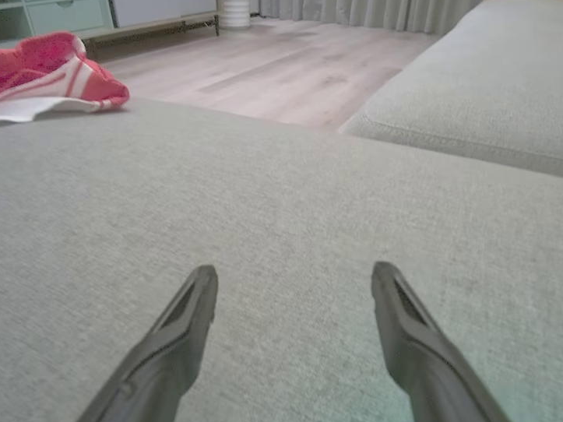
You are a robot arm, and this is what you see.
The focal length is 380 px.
farther target (pixel [351, 414], pixel [468, 201]) - Pixel [468, 201]
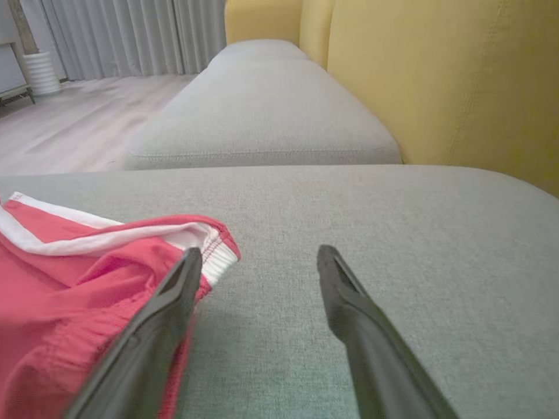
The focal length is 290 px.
farther target (pixel [247, 246], pixel [56, 185]) - Pixel [56, 185]
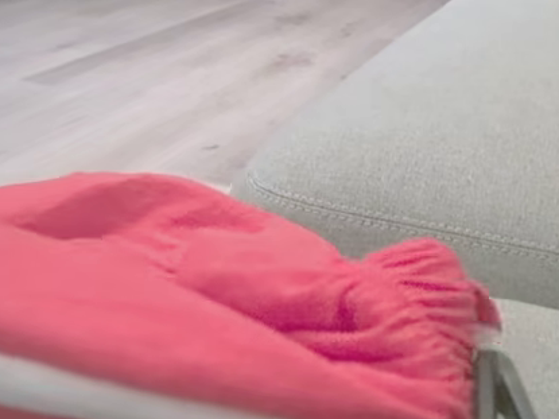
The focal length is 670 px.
farther target (pixel [363, 128], pixel [309, 55]) - Pixel [309, 55]
